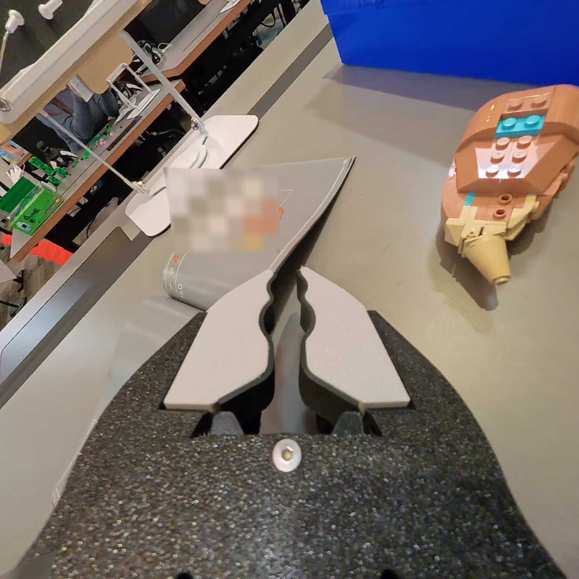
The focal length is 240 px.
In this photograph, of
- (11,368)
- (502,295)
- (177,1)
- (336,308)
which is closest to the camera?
(336,308)

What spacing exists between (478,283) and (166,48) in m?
2.39

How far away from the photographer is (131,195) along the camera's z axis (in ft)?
1.42

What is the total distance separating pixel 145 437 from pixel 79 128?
2.15 meters

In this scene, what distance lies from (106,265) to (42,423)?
19.8 cm

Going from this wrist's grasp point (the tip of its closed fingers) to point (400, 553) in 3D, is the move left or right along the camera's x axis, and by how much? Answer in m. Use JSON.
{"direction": "right", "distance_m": 0.018}

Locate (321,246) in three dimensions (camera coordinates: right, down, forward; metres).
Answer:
(0.025, -0.034, 0.193)

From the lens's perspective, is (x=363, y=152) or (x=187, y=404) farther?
(x=363, y=152)

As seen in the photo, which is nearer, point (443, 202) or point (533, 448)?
point (533, 448)

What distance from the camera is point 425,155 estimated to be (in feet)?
0.61

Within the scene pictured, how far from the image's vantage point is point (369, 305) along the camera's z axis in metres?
0.15

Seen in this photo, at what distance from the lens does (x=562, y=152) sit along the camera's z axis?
106mm

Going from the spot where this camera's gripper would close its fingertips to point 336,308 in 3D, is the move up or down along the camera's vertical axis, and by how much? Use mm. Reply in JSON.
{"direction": "down", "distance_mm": 17}

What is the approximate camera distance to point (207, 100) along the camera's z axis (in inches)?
72.25

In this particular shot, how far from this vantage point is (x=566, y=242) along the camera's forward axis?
12.3cm

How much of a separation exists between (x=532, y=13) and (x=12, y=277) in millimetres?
4583

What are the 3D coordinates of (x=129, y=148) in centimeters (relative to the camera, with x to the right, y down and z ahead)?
(-92.4, -81.4, 140.3)

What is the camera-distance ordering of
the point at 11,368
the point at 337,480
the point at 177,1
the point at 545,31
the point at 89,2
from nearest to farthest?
the point at 337,480 → the point at 545,31 → the point at 89,2 → the point at 11,368 → the point at 177,1

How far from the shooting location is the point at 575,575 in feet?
0.27

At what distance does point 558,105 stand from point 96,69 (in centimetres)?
181.2

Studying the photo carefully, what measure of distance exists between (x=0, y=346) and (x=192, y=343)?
0.52 metres

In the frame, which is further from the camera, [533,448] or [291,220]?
[291,220]

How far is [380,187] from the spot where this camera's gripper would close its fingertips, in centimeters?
11.3

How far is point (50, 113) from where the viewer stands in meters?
1.43

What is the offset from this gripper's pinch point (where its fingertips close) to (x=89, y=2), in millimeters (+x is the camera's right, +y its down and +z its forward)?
(-220, -307, 124)

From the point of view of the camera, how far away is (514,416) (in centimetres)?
10.4

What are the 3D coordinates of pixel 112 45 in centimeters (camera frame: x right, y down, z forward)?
(-88.3, -121.5, 120.9)
